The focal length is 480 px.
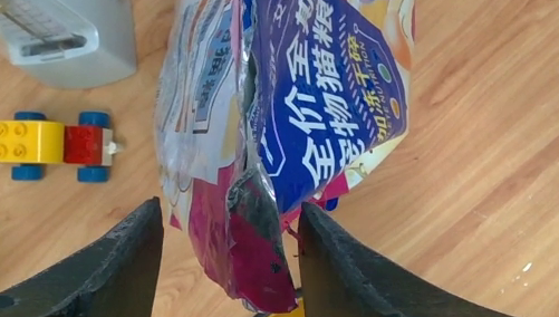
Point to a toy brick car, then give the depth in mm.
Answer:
(51, 145), 352 mm

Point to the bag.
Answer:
(321, 82)

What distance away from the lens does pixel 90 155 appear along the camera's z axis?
0.385 metres

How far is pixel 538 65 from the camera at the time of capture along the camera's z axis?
0.403 meters

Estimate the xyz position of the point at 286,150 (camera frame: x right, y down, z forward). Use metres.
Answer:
(0.002, -0.003, 0.166)

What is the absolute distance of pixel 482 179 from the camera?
40.4cm

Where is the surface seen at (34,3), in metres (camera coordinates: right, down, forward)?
(-0.166, -0.105, 0.310)

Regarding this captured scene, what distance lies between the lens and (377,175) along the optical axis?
1.346ft

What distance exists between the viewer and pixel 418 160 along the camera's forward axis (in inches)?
16.06

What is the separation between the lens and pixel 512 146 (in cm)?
40.3

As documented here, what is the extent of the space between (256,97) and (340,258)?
43mm

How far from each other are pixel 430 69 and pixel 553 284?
0.636 feet

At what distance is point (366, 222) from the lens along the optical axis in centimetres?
40.9

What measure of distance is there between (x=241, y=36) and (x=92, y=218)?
0.362m

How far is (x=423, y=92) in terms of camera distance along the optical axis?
0.410m

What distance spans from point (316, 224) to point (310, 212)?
1.0 centimetres

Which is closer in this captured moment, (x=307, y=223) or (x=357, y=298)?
(x=357, y=298)

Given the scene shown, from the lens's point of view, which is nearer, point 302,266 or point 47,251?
point 302,266

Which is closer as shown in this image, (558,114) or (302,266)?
(302,266)
